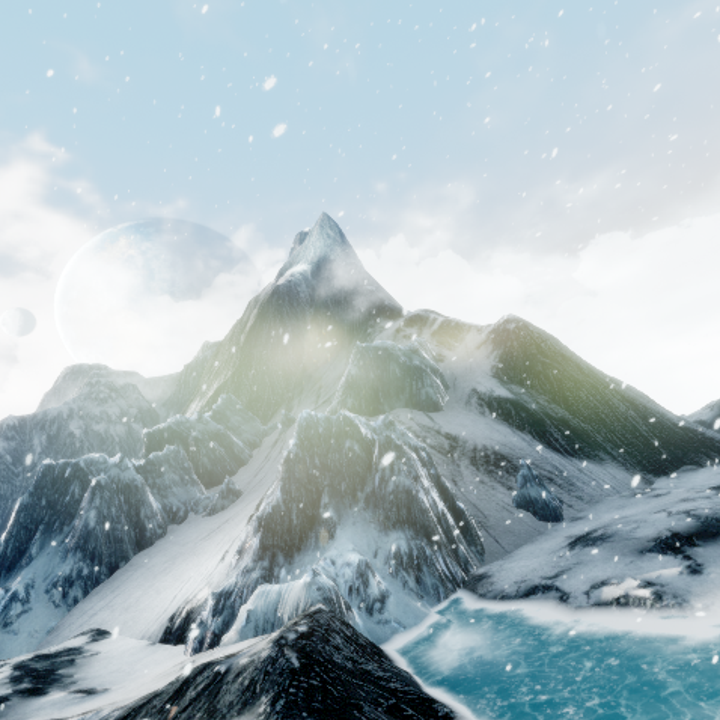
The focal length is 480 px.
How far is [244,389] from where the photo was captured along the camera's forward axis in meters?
38.0

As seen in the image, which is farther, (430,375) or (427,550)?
(430,375)

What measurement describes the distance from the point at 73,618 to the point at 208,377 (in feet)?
84.9

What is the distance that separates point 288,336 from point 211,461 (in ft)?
48.5

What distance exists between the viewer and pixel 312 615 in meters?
7.96

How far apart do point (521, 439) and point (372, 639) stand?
1253cm

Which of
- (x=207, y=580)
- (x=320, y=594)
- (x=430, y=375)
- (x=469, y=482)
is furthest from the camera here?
(x=430, y=375)

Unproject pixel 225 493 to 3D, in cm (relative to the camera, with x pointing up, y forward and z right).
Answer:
(-659, 2433, -656)

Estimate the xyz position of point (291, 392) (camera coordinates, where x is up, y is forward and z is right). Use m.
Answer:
(-2.50, 36.82, -5.07)

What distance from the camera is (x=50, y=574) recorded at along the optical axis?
19.7m

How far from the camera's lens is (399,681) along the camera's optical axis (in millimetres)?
6955

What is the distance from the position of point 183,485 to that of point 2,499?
45.5 metres

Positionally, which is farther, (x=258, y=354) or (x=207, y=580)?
(x=258, y=354)

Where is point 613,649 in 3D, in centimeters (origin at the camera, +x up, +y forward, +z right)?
(-441, 722, 386)

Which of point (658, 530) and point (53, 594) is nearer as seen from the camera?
point (658, 530)

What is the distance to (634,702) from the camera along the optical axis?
231 inches

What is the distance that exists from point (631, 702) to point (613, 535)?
6.16 metres

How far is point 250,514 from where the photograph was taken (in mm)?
19150

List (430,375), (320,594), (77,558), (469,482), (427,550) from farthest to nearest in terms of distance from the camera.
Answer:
(430,375), (77,558), (469,482), (427,550), (320,594)

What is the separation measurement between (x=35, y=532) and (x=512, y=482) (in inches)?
798

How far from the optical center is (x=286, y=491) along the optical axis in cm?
1532

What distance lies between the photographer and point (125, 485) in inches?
925

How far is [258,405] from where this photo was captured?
36.6 meters
